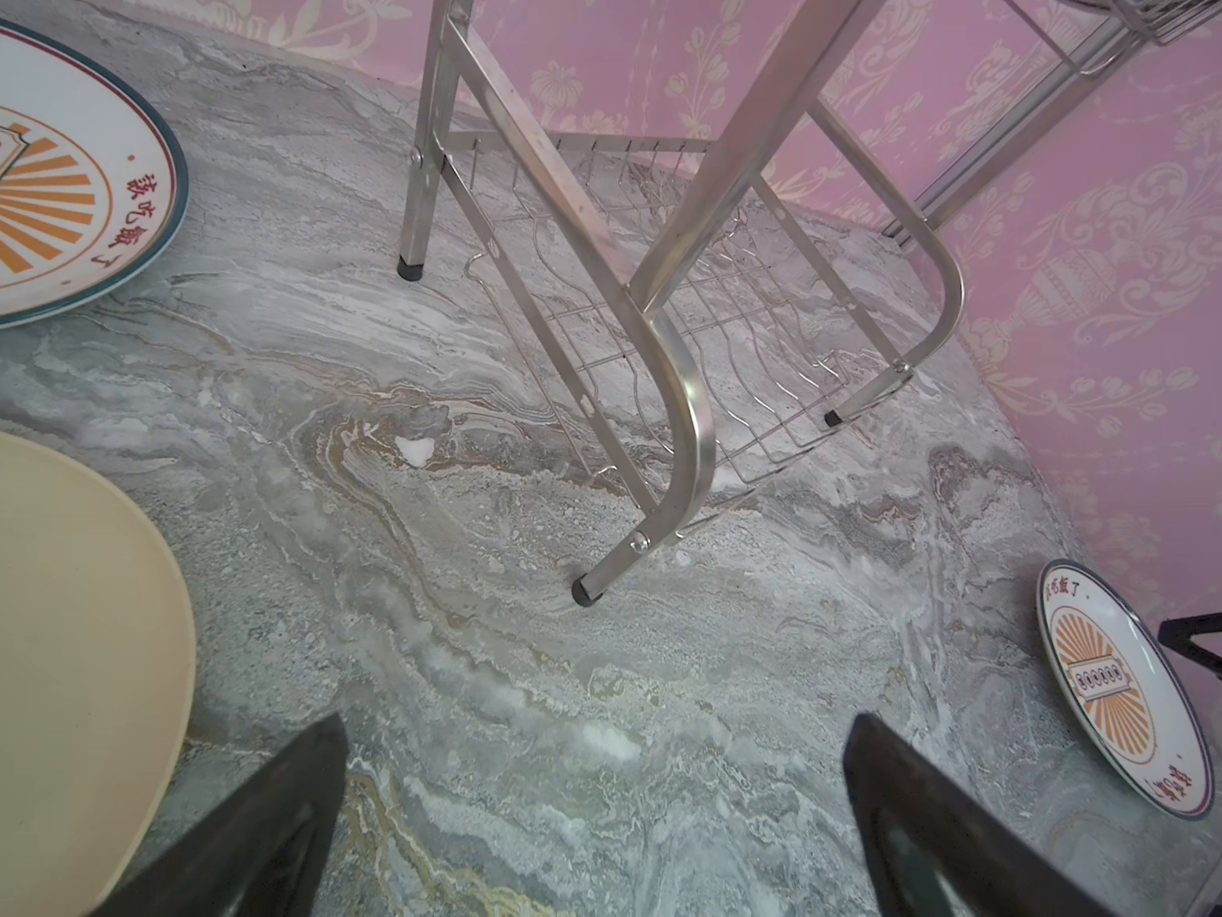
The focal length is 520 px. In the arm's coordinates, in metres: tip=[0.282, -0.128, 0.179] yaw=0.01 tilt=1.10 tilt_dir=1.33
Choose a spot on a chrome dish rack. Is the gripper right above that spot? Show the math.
Chrome dish rack: at (710, 341)
Spot straight below the gripper: (426, 777)
Offset right in the picture ≈ 0.194 m
Offset up in the picture ≈ 0.315 m
Picture right, in the arm's axes = (cos(yaw), sin(yaw)) = (cos(0.01), sin(0.01)) = (1.000, 0.010)
Picture up, in the arm's axes = (-sin(yaw), cos(yaw)) = (-0.010, 1.000)
Move = offset right × picture right + offset up × picture up = 0.194 × (1.000, 0.010) + 0.315 × (-0.010, 1.000) = (0.191, 0.317) m
Goal = tip + move = (0.282, -0.128) + (0.191, 0.317) = (0.473, 0.189) m
Distance to move = √(0.191² + 0.317²) = 0.370 m
Lined up (within 0.02 m)? 0.370 ≥ 0.02, so no
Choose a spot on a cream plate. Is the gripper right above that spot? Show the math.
Cream plate: at (28, 597)
Spot straight below the gripper: (426, 777)
Offset right in the picture ≈ -0.155 m
Offset up in the picture ≈ 0.053 m
Picture right, in the arm's axes = (cos(yaw), sin(yaw)) = (cos(0.01), sin(0.01)) = (1.000, 0.010)
Picture up, in the arm's axes = (-sin(yaw), cos(yaw)) = (-0.010, 1.000)
Move = offset right × picture right + offset up × picture up = -0.155 × (1.000, 0.010) + 0.053 × (-0.010, 1.000) = (-0.156, 0.051) m
Goal = tip + move = (0.282, -0.128) + (-0.156, 0.051) = (0.126, -0.077) m
Distance to move = √((-0.156)² + 0.051²) = 0.164 m
Lined up (within 0.02 m)? 0.164 ≥ 0.02, so no
